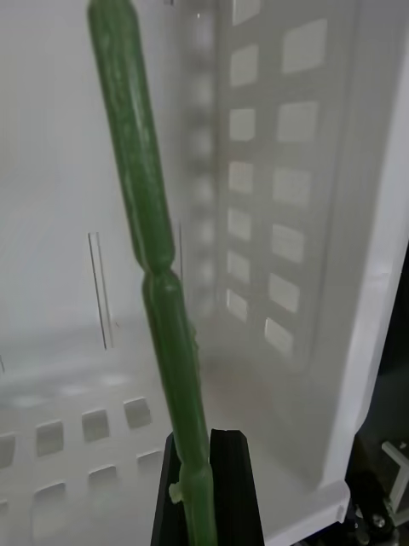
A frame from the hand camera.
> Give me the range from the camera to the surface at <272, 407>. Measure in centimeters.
19.1 cm, roughly.
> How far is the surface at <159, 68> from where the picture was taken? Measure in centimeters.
Estimated at 16.0 cm.
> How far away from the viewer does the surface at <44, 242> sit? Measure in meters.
It's about 0.169 m away.
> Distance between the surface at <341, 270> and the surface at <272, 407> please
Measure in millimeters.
Around 99 mm, point to point.
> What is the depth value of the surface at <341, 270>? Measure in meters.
Estimated at 0.132 m.
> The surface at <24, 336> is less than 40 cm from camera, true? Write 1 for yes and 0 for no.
1
